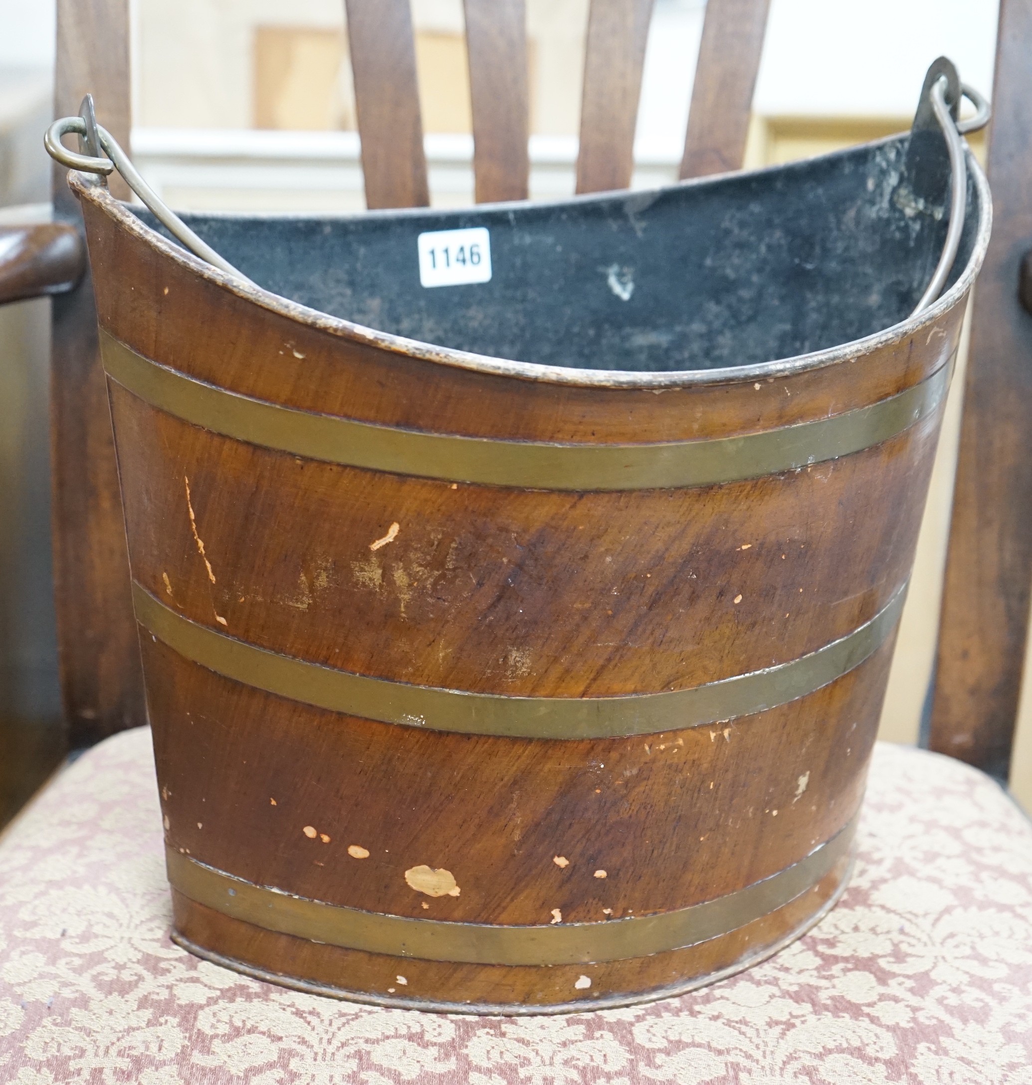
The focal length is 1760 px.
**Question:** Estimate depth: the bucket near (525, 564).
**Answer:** About 62.6 cm.

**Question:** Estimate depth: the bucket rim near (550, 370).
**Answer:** About 59.7 cm.

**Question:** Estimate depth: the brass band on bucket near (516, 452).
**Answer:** About 61.3 cm.

